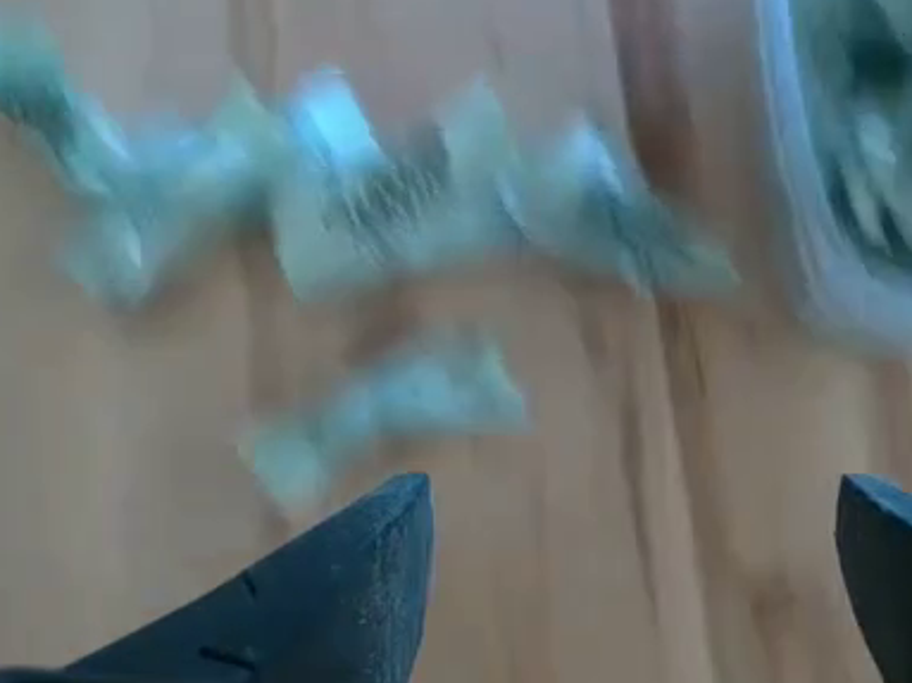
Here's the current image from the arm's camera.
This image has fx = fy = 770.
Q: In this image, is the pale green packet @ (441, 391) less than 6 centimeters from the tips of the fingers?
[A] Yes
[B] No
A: B
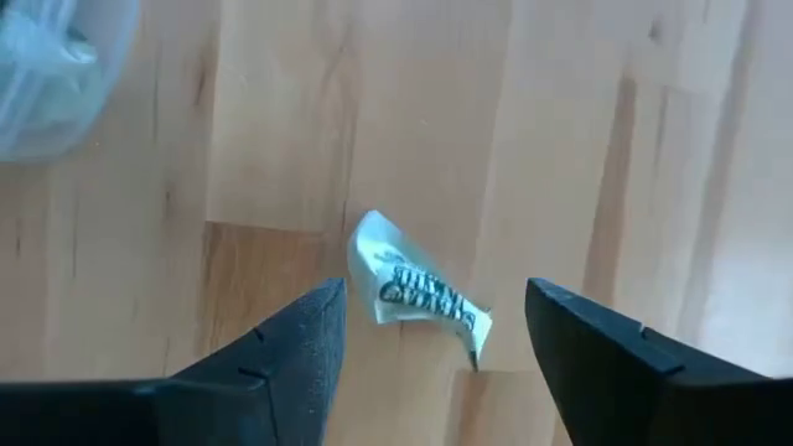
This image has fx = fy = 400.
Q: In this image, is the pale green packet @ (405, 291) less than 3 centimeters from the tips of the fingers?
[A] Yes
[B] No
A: A
